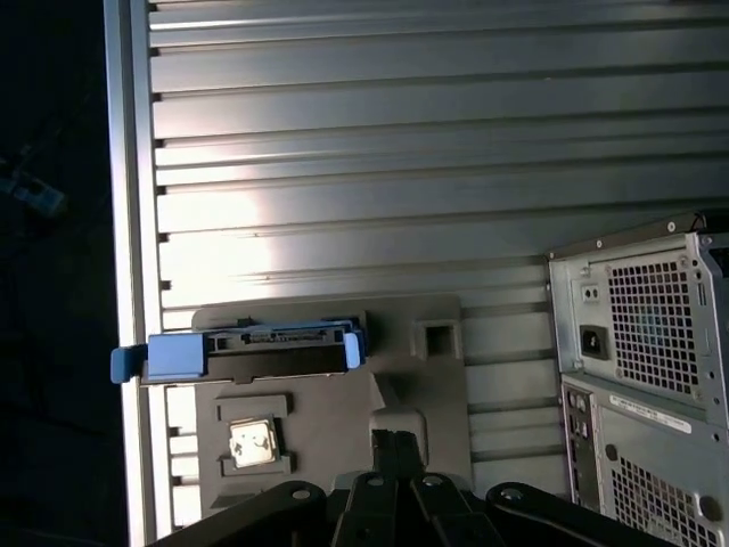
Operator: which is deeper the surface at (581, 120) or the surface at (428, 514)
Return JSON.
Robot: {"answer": "surface at (581, 120)"}
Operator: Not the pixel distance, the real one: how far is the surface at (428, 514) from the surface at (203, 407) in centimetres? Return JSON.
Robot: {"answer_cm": 30.3}
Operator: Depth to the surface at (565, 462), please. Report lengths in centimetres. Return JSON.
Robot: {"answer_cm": 37.0}
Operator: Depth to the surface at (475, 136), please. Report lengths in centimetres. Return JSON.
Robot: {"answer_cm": 38.4}
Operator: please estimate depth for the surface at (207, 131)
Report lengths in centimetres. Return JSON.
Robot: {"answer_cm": 37.7}
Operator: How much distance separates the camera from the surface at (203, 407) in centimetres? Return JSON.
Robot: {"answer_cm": 35.9}
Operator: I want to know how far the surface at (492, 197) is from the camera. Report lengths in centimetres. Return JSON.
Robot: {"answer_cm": 38.1}
